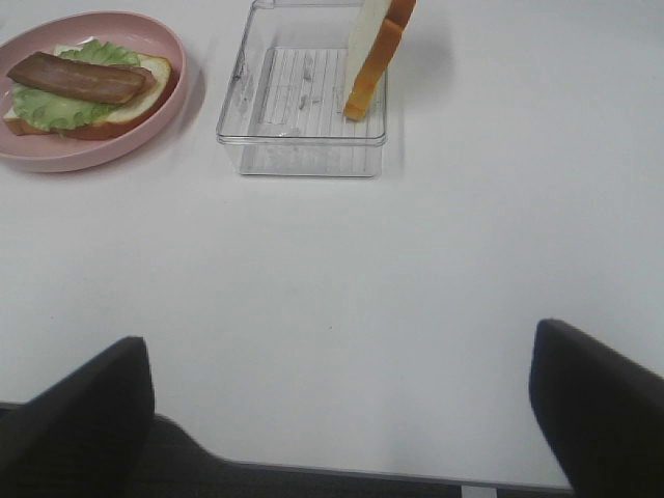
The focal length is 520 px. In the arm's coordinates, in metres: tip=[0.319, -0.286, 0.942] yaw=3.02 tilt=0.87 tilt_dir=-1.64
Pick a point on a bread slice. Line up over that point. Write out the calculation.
Bread slice: pixel (375, 40)
Spot straight below the gripper: (344, 457)
Gap right in the picture ~ 0.028 m
Gap up in the picture ~ 0.282 m
Picture right, in the arm's axes = (cos(yaw), sin(yaw)) = (cos(3.02), sin(3.02)) = (-0.993, 0.121)
Picture up, in the arm's axes = (-sin(yaw), cos(yaw)) = (-0.121, -0.993)
Move = gap right * picture right + gap up * picture up = 0.028 * (-0.993, 0.121) + 0.282 * (-0.121, -0.993) = (-0.062, -0.277) m
Target = tip + move = (0.319, -0.286) + (-0.062, -0.277) = (0.257, -0.563) m
Length of the move = sqrt((-0.062)**2 + (-0.277)**2) = 0.284 m
Already lined up (within 0.02 m)? 0.284 >= 0.02, so no
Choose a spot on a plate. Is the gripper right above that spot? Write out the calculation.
Plate: pixel (31, 153)
Spot straight below the gripper: (344, 457)
Gap right in the picture ~ -0.265 m
Gap up in the picture ~ 0.247 m
Picture right, in the arm's axes = (cos(yaw), sin(yaw)) = (cos(3.02), sin(3.02)) = (-0.993, 0.121)
Picture up, in the arm's axes = (-sin(yaw), cos(yaw)) = (-0.121, -0.993)
Move = gap right * picture right + gap up * picture up = -0.265 * (-0.993, 0.121) + 0.247 * (-0.121, -0.993) = (0.233, -0.277) m
Target = tip + move = (0.319, -0.286) + (0.233, -0.277) = (0.552, -0.563) m
Length of the move = sqrt(0.233**2 + (-0.277)**2) = 0.362 m
Lined up (within 0.02 m)? 0.362 >= 0.02, so no
